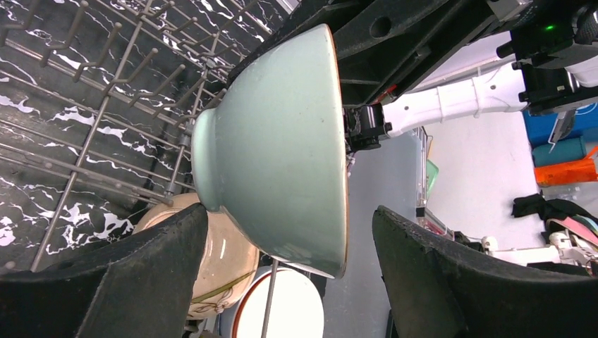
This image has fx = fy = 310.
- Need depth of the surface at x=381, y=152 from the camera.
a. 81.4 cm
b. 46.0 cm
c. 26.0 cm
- a
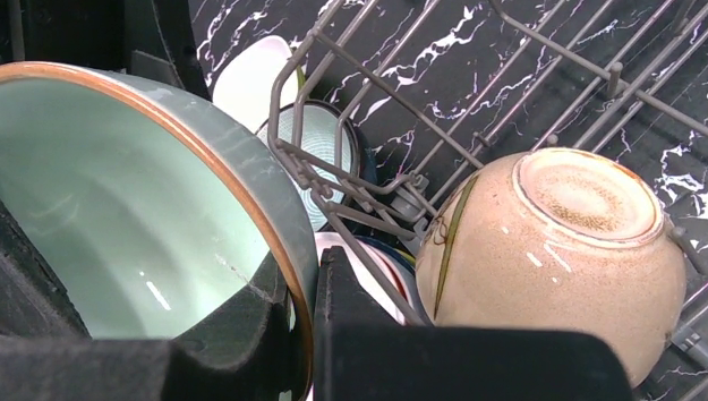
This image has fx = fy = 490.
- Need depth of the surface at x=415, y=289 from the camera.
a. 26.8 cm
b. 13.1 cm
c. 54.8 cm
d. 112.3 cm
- a
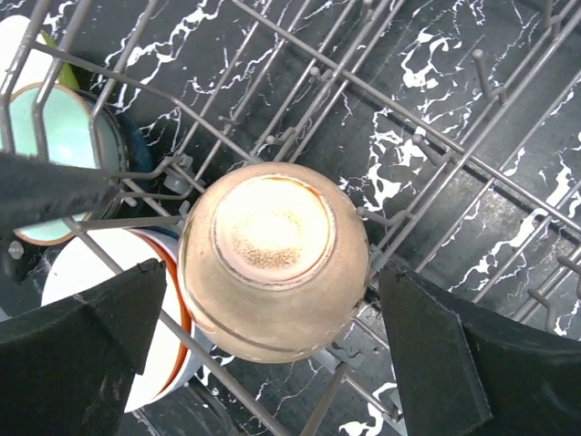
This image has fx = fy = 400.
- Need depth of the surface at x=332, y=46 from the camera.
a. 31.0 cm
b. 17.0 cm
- a
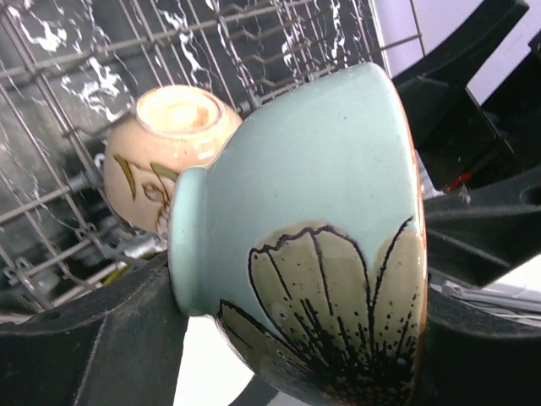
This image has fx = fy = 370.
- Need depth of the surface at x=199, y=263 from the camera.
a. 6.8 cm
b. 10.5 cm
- b
